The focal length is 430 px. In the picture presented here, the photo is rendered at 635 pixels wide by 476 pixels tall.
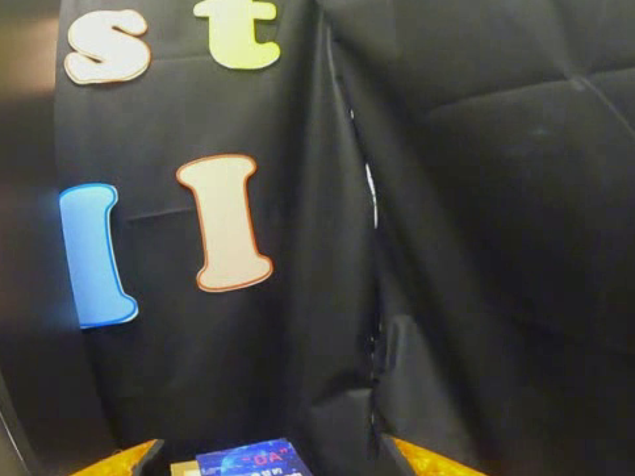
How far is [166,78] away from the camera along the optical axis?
2.697ft

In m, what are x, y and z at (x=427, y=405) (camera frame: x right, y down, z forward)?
(0.247, 0.402, 0.826)

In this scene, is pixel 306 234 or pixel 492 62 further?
pixel 306 234

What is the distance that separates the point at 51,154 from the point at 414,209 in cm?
63.0

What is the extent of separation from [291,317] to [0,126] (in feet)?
2.509

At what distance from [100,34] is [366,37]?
578 millimetres

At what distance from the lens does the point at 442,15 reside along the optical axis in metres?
0.615

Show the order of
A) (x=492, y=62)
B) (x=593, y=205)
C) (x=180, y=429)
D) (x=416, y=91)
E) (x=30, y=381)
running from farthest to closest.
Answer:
(x=180, y=429), (x=416, y=91), (x=492, y=62), (x=593, y=205), (x=30, y=381)

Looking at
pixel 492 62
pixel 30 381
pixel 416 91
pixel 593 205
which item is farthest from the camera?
pixel 416 91

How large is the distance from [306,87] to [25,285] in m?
0.810

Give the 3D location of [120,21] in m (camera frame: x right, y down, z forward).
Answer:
(-0.427, -0.574, 0.773)

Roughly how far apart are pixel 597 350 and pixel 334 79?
2.738 ft

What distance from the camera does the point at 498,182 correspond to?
58.7 centimetres

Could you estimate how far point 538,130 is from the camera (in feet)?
1.647

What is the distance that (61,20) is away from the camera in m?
0.707

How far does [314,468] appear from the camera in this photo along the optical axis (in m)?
0.933

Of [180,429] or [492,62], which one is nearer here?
[492,62]

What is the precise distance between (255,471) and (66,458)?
33.6cm

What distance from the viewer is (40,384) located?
0.326m

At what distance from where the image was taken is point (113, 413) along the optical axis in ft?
2.440

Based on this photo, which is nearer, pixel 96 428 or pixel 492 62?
pixel 96 428

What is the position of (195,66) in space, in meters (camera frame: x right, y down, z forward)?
(-0.262, -0.443, 0.853)

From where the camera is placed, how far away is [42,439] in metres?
0.286
